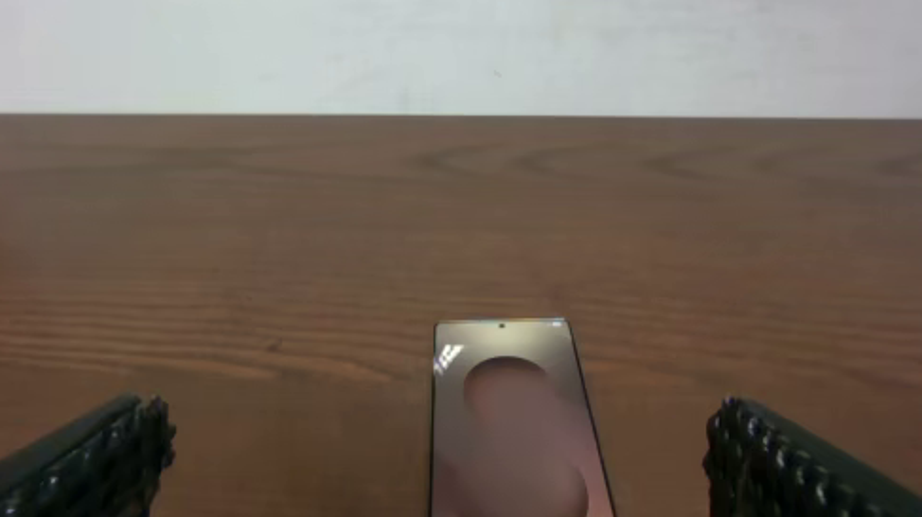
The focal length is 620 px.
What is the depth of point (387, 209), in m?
0.466
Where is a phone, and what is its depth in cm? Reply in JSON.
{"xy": [519, 489], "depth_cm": 26.5}
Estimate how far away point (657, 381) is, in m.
0.319
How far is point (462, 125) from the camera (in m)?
0.597
